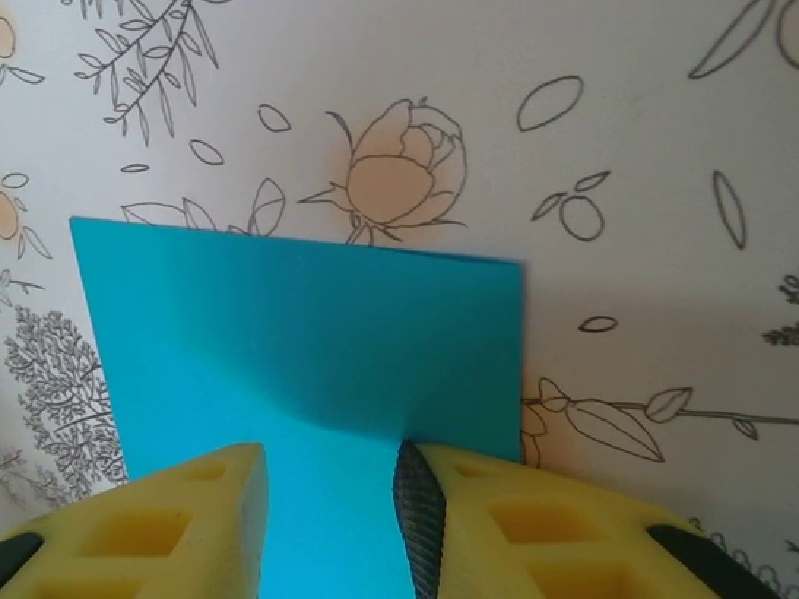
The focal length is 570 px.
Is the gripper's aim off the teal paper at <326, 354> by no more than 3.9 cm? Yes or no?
Yes.
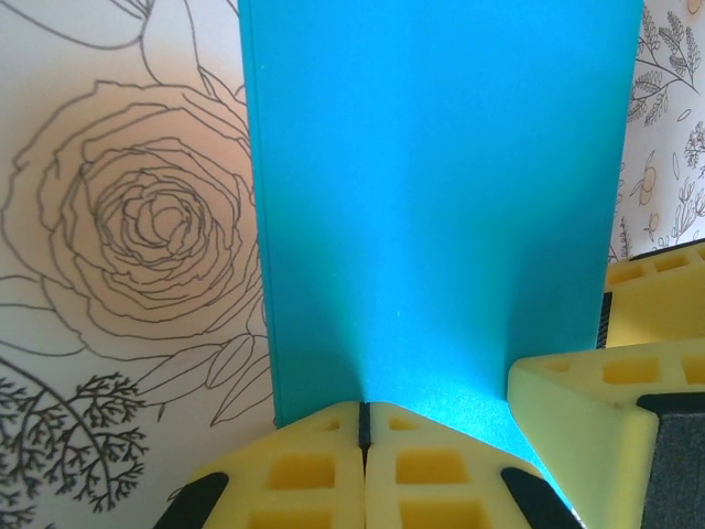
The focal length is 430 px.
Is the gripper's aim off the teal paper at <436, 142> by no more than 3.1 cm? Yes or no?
No.
